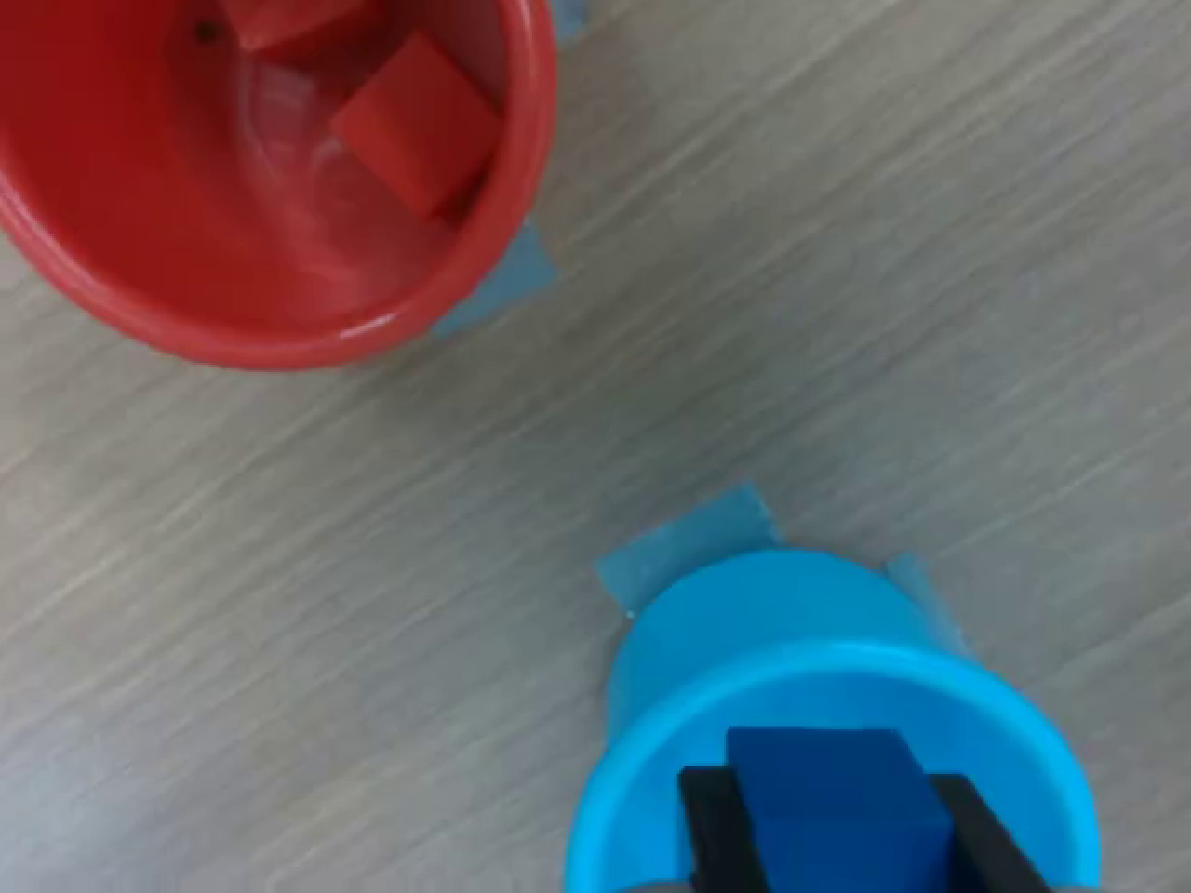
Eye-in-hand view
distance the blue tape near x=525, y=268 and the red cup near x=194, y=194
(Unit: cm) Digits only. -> 7.1
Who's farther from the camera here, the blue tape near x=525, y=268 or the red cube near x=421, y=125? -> blue tape
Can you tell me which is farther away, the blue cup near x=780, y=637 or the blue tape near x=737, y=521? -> blue tape
